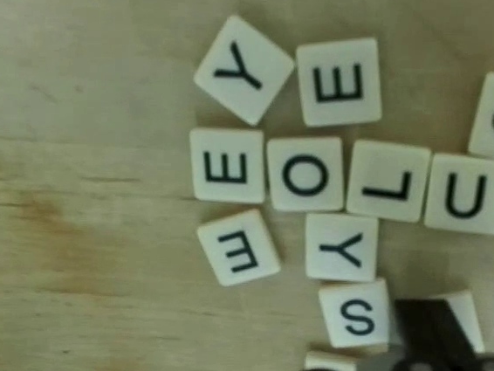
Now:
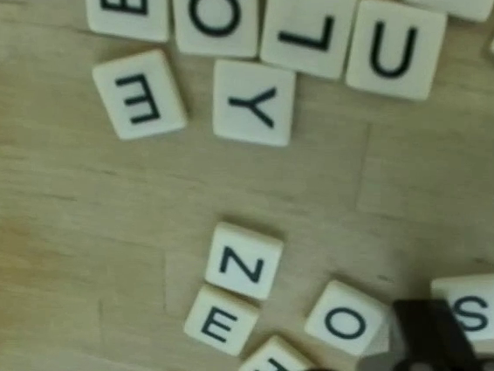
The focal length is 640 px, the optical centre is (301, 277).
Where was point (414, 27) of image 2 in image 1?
[483, 175]
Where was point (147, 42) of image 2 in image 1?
[246, 204]
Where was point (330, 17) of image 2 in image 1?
[407, 172]
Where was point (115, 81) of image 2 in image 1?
[217, 238]
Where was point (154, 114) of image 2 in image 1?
[252, 263]
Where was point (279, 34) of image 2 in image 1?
[363, 189]
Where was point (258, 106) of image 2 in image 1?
[346, 249]
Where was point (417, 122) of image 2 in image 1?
[491, 251]
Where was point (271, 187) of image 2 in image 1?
[359, 316]
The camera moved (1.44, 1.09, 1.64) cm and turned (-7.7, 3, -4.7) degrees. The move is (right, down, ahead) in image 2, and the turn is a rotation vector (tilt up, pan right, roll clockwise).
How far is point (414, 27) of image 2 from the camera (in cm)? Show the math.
Match in image 1: (483, 175)
Lens distortion: small
Without the rotation = (483, 175) rotated by (7.7, -3, 4.7) degrees = (463, 101)
Shift in y = 101 - 27 = 74 px
Pixels from centre = 101 - 277 = -176 px
Depth = (focal length · move down - pixels from centre · move ahead) / shift = (640 · 1.09 - (-176) · 1.64) / 74 = (697.6 - (-288.64)) / 74 = 986.24 / 74 = 13.3 cm
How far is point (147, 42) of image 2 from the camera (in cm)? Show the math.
Match in image 1: (246, 204)
Lens distortion: small
Without the rotation = (246, 204) rotated by (7.7, -3, 4.7) degrees = (220, 109)
Shift in x = 220 - 147 = 73 px
Pixels from centre = 220 - 301 = -81 px
Depth = (focal length · move right - pixels from centre · move ahead) / shift = (640 · 1.44 - (-81) · 1.64) / 73 = (921.6 - (-132.84)) / 73 = 1054.44 / 73 = 14.4 cm
